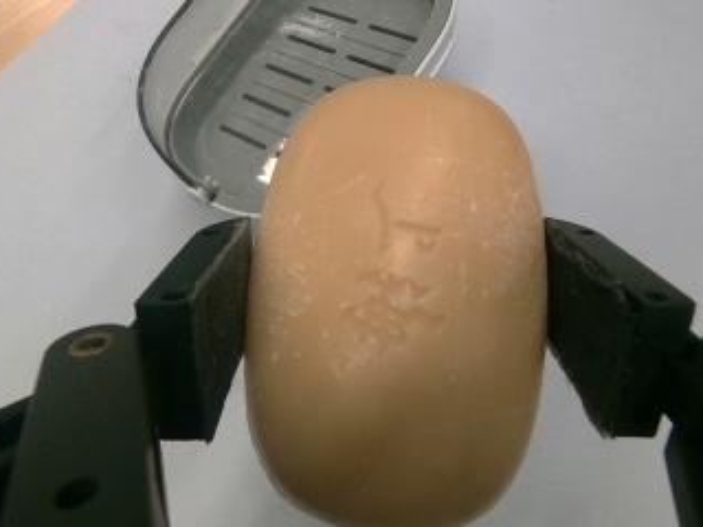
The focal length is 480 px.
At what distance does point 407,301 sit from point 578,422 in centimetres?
14.9

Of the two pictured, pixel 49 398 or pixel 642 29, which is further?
pixel 642 29

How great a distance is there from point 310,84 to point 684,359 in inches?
6.36

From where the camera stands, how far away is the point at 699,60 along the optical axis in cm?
21.8

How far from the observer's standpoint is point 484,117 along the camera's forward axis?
97mm

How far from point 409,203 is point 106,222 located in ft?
0.592

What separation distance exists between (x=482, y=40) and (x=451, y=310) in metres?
0.194

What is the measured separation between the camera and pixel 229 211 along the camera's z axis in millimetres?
165

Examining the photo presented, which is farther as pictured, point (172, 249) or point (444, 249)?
point (172, 249)

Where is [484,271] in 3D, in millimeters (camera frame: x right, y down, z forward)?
(23, 1, 83)

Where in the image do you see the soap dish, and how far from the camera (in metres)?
[273,75], 0.195 metres

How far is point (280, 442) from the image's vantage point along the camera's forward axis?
84mm

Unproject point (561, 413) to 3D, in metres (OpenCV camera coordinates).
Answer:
(0.085, 0.061, 0.190)

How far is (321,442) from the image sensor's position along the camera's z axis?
80 mm

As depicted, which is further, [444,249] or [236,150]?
[236,150]

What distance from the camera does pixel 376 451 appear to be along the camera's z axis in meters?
0.078

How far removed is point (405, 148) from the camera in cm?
9.0

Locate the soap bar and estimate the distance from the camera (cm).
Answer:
(396, 297), 8.0 cm

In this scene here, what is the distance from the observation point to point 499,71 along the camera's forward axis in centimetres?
22.3
